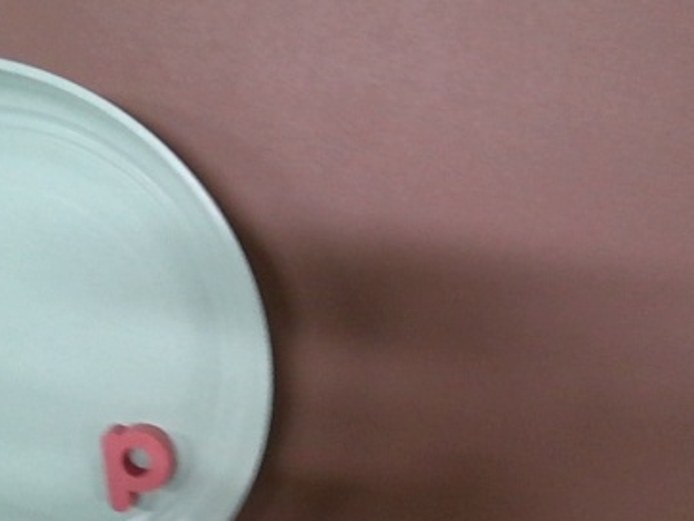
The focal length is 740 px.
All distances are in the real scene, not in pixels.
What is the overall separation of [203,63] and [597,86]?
13.1 centimetres

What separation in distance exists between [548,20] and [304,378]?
14.6cm

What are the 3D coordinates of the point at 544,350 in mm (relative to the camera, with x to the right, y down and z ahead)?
(70, 32, 262)

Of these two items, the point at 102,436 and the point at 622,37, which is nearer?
the point at 622,37

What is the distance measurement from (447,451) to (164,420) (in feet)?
0.344

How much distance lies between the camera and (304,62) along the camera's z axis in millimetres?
253

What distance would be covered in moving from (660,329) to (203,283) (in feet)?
0.528

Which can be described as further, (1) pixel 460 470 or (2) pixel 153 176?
(1) pixel 460 470

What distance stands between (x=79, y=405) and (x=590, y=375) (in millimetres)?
187

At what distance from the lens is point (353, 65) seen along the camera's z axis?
252mm

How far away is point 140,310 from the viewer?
0.262 m

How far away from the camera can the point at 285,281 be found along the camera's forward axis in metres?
0.264

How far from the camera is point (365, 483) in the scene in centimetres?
27.3

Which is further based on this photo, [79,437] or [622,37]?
[79,437]

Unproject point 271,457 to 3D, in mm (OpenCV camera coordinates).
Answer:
(-28, 74, 273)

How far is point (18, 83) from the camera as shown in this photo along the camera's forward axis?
240mm

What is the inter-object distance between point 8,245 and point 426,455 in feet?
0.552

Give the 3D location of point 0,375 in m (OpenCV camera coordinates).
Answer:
(-0.128, 0.042, 0.269)

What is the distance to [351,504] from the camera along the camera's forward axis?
27.5cm

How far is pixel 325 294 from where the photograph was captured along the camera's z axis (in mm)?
264

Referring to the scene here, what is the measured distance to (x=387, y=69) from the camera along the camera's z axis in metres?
0.252
